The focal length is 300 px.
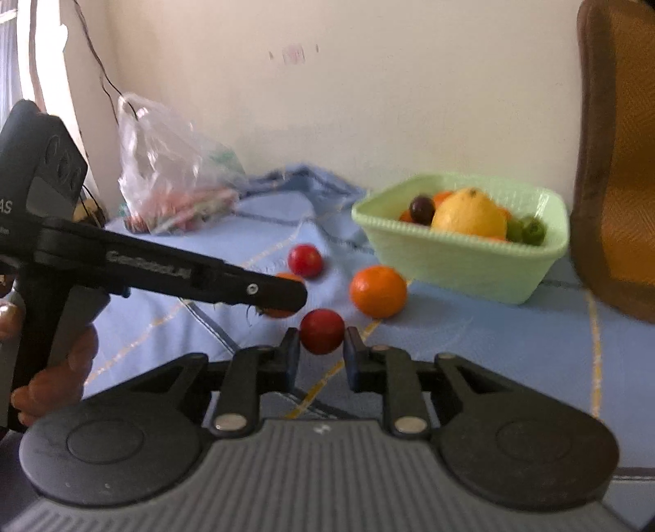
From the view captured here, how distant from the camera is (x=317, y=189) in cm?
43.0

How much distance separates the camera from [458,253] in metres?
0.186

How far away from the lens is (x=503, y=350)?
155 millimetres

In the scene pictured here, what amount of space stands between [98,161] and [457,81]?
2.614 ft

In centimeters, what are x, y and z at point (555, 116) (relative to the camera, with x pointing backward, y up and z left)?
(-21.2, 14.8, -23.8)

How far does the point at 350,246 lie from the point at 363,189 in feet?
0.435

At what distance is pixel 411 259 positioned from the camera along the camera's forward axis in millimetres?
221

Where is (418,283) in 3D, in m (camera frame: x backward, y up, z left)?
(-0.229, -0.016, -0.077)

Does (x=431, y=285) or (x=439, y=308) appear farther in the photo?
(x=431, y=285)

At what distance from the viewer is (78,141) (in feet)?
1.830

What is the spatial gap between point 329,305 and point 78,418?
19.1 cm

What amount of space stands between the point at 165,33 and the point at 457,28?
1.742 ft

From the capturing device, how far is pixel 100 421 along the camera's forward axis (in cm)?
4.6

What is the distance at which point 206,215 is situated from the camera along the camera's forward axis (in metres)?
0.432

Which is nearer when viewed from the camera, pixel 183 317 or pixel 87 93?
pixel 183 317

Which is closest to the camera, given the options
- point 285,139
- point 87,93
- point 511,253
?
point 511,253

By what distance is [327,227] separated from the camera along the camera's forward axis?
0.334m

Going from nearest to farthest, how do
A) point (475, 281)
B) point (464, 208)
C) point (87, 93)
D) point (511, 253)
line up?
point (511, 253) → point (475, 281) → point (464, 208) → point (87, 93)

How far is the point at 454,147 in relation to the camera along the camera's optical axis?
303mm

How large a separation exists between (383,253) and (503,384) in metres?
0.180

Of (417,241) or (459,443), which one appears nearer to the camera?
(459,443)

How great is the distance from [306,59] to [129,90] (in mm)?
541

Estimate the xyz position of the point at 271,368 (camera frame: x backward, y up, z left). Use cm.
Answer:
(-9.2, -3.3, 1.5)
